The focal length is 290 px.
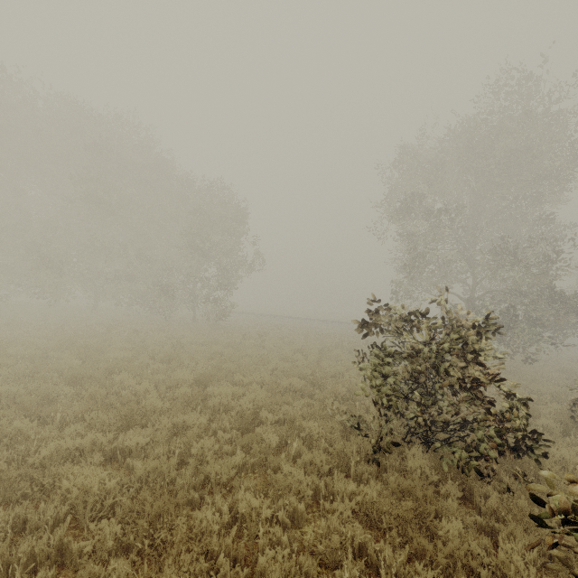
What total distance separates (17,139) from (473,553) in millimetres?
29927

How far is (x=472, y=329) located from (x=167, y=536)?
5.67 meters

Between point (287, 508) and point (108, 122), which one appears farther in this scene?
point (108, 122)

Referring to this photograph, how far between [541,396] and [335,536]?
45.1ft

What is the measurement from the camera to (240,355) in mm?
13891

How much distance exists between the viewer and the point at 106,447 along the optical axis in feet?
17.0

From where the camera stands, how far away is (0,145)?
66.5 ft

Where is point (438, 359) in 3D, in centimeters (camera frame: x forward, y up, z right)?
(485, -119, 251)

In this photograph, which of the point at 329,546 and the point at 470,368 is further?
the point at 470,368

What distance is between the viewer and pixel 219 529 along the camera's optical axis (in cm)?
390

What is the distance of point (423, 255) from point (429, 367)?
15.0m

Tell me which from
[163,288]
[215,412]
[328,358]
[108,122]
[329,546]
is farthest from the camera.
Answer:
[108,122]

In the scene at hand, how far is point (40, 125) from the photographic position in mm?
20547

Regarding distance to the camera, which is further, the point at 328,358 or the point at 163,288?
the point at 163,288

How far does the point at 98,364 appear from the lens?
1039 centimetres

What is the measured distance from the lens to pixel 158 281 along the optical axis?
21.0 m

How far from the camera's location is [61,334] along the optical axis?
13531 millimetres

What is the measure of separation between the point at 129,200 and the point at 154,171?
4616 millimetres

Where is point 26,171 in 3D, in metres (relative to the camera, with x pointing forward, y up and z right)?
(21.16, 8.63, -19.21)

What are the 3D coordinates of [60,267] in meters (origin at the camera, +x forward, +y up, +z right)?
(18.69, 1.37, -14.80)

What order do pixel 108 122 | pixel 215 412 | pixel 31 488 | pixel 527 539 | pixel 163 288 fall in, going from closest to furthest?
pixel 527 539, pixel 31 488, pixel 215 412, pixel 163 288, pixel 108 122

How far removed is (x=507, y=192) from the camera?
58.4 ft
